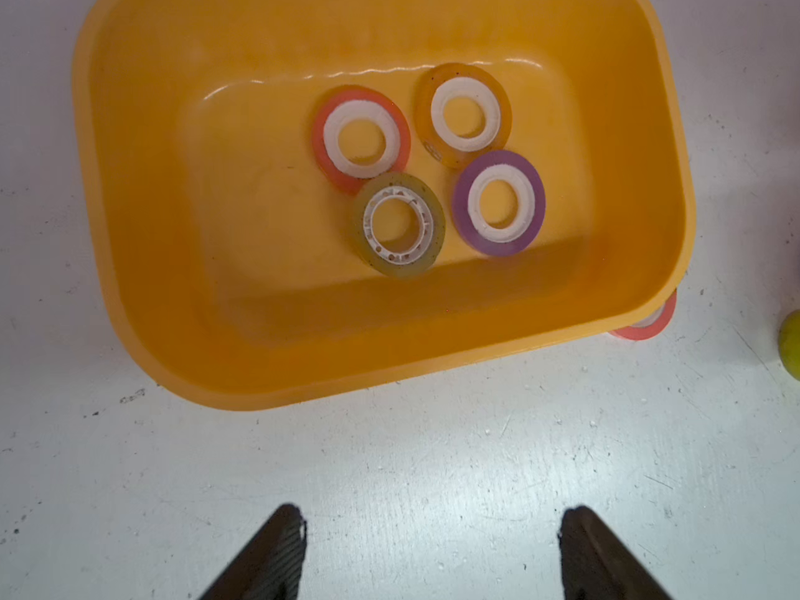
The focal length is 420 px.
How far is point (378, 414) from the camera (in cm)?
22.5
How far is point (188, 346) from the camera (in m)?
0.175
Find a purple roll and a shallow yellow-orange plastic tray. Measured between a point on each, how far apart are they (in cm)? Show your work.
Purple roll: at (497, 166), depth ≈ 23.0 cm
Shallow yellow-orange plastic tray: at (251, 314), depth ≈ 21.6 cm
Gap in the image plane ≈ 14.9 cm
Depth gap = 23.0 - 21.6 = 1.4 cm
Distance = √(gap in the image plane² + depth gap²) = √(14.9² + 1.4²) = 15.0 cm
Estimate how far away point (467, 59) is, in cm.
24.1
